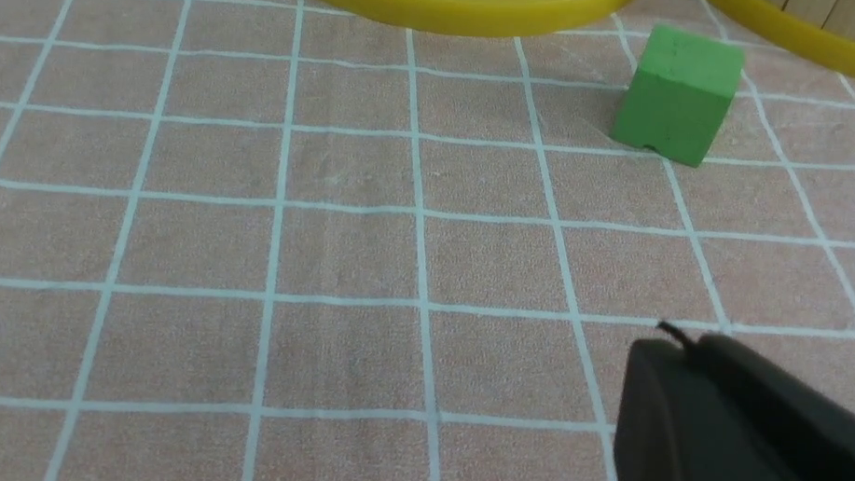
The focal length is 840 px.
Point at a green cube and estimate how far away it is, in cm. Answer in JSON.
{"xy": [678, 95], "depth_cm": 30.6}
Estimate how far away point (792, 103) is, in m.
0.36
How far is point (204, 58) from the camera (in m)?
0.34
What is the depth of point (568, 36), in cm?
37.5
